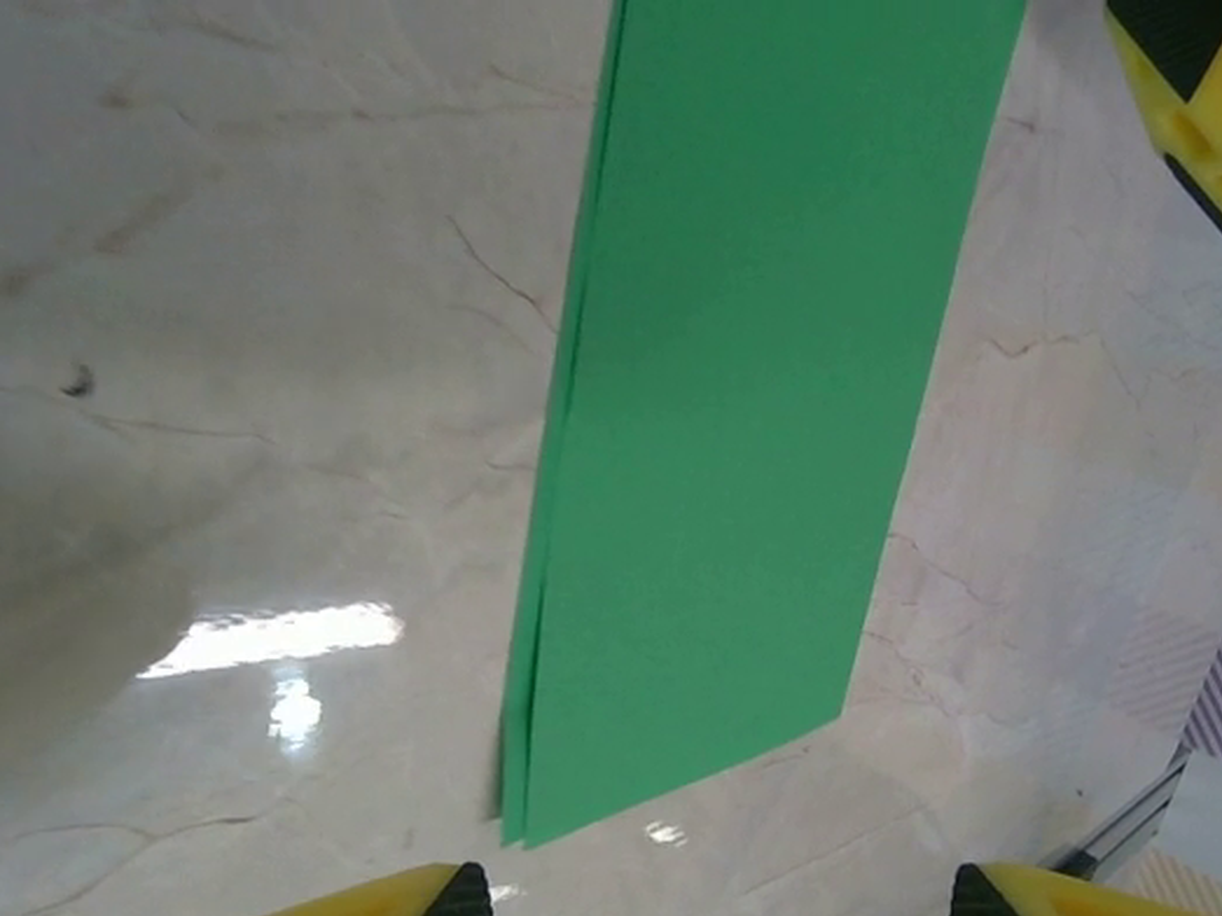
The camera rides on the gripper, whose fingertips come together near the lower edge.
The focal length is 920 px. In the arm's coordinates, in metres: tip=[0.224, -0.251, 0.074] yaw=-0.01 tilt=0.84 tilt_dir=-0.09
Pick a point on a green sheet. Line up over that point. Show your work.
Green sheet: pixel (788, 146)
Going straight down, the gripper lands at: (405, 682)
Offset right in the image: about 0.077 m
Offset up in the image: about 0.063 m
Image right, in the arm's axes = (cos(yaw), sin(yaw)) = (cos(-0.01), sin(-0.01)) = (1.000, -0.010)
Image up, in the arm's axes = (-sin(yaw), cos(yaw)) = (0.010, 1.000)
Move = offset right * image right + offset up * image up = 0.077 * (1.000, -0.010) + 0.063 * (0.010, 1.000) = (0.078, 0.062) m
Target = tip + move = (0.224, -0.251) + (0.078, 0.062) = (0.302, -0.189) m
Length of the move = sqrt(0.078^2 + 0.062^2) = 0.100 m
Lined up before moving (within 0.02 m)? 0.100 >= 0.02, so no
